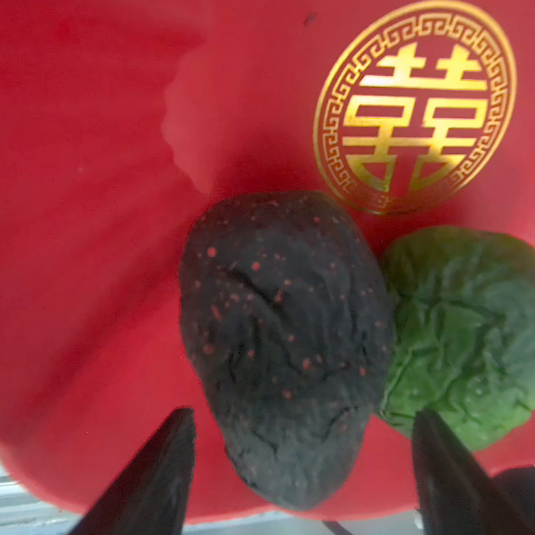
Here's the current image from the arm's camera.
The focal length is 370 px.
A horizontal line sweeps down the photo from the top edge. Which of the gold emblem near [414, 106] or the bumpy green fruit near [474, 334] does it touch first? the gold emblem
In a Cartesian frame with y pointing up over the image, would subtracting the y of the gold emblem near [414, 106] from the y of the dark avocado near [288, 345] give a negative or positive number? negative
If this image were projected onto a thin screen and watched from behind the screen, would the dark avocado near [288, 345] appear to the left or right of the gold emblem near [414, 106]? right
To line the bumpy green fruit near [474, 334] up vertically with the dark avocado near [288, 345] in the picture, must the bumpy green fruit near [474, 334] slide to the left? yes
